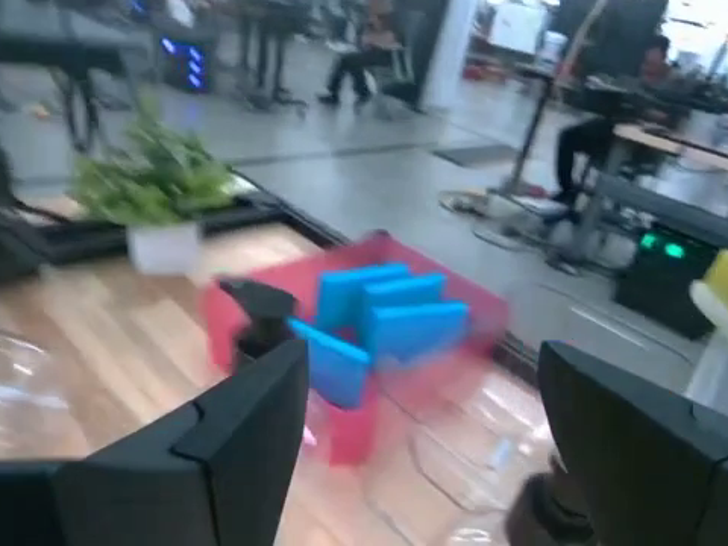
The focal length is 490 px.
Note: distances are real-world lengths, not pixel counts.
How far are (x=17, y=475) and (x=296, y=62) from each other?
215.53 inches

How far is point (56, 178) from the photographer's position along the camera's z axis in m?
2.691

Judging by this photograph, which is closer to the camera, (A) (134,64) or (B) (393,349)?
(B) (393,349)

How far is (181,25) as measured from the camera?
448.6 centimetres

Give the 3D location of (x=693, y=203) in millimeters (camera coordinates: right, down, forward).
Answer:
(1767, -369, 2581)

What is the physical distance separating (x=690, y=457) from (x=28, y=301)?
0.552 metres

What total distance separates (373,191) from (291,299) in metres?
3.290

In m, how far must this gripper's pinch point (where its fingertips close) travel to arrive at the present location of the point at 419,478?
0.309

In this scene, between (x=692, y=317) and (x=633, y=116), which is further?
(x=633, y=116)

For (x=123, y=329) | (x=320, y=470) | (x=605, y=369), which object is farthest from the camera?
(x=123, y=329)

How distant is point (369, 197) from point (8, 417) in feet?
9.942

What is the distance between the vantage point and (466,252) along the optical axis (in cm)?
285.2

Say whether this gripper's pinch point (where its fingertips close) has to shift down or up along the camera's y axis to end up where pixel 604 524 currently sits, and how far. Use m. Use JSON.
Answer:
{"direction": "down", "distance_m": 0.023}

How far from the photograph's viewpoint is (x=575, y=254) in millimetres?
3081

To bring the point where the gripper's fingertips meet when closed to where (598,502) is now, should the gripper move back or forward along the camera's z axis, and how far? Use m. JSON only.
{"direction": "back", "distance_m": 0.026}

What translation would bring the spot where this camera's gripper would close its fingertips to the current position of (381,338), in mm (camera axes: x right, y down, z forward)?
(3, 42, 347)

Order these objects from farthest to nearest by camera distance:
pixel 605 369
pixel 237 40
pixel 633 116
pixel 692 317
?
1. pixel 237 40
2. pixel 633 116
3. pixel 692 317
4. pixel 605 369

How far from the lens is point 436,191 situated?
369.5 centimetres

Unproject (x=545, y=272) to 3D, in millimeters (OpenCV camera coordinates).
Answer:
(1049, -4, 2827)

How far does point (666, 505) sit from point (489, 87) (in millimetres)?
5277

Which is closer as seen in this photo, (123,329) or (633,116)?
(123,329)

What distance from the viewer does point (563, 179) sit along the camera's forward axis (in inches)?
136.06

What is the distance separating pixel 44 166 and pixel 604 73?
3.371 metres

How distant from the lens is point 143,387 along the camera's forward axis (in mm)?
410

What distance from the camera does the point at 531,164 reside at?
3910 mm

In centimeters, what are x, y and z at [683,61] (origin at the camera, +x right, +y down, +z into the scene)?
(200.0, -132.5, 302.0)

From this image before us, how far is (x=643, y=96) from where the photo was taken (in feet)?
9.344
